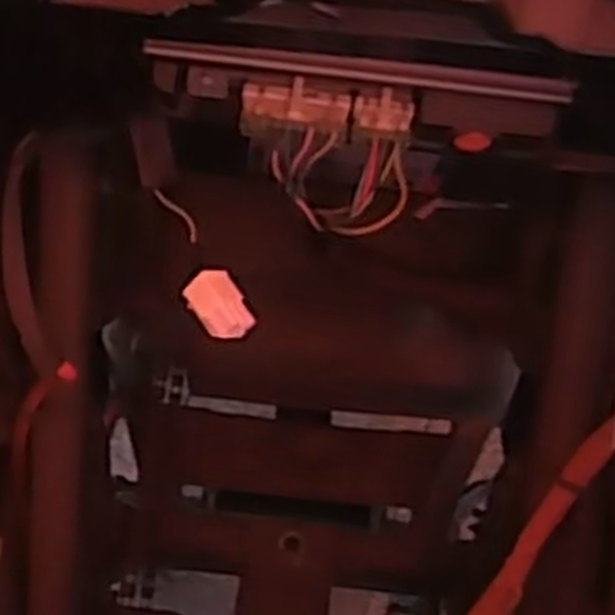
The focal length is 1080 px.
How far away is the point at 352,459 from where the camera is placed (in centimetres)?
65.5

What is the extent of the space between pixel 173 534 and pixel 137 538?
0.020m

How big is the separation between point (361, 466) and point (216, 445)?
0.089 meters

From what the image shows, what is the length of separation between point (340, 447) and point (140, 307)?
6.39 inches

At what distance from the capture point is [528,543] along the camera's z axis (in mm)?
463

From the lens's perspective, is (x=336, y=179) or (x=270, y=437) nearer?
(x=336, y=179)

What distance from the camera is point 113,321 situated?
0.593m

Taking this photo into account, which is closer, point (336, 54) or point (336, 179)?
point (336, 54)

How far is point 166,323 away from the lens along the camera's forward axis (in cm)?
59.1

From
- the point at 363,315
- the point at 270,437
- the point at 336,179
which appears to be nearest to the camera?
the point at 336,179

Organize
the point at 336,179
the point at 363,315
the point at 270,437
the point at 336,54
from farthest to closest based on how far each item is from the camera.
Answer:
the point at 270,437 > the point at 363,315 > the point at 336,179 > the point at 336,54

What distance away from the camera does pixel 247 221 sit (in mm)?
476

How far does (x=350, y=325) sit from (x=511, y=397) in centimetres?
10.6

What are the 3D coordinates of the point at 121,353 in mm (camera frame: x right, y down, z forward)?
(-106, 26, 615)

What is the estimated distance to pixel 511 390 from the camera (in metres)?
0.611

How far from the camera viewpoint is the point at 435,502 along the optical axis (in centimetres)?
63.6

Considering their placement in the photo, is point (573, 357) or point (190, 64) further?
point (573, 357)

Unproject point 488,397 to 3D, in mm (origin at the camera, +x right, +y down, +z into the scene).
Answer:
(102, 51, 612)

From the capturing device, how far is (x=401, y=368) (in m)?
0.606

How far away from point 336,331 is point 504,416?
0.120m

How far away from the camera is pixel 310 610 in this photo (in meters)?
0.597

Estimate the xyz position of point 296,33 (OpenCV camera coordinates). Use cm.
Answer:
(-0.3, -8.7, 34.6)

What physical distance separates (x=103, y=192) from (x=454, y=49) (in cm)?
23.2
